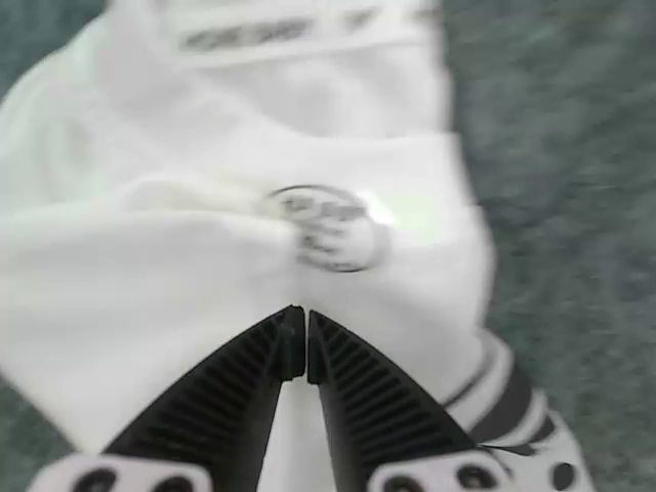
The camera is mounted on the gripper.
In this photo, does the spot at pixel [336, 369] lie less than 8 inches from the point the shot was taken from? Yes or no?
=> Yes.
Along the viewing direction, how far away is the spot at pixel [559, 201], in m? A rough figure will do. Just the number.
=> 0.13
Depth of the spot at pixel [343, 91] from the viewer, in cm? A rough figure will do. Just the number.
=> 10
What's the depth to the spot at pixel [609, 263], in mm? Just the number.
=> 136
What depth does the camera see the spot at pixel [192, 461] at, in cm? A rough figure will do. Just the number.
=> 8
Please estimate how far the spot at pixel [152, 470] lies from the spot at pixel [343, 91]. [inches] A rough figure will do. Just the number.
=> 3
